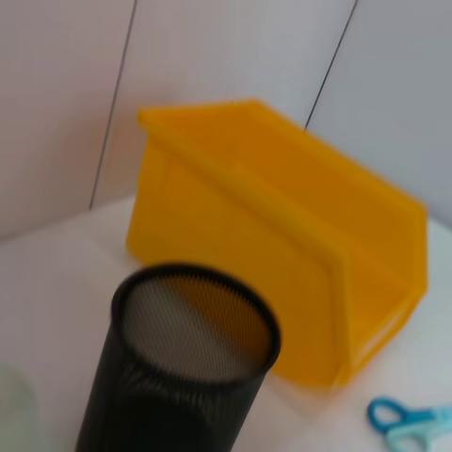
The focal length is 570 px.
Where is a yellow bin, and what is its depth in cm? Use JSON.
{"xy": [246, 197], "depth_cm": 37.2}
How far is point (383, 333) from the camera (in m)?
0.42
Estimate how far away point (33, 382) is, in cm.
33.8
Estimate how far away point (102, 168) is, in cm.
48.8
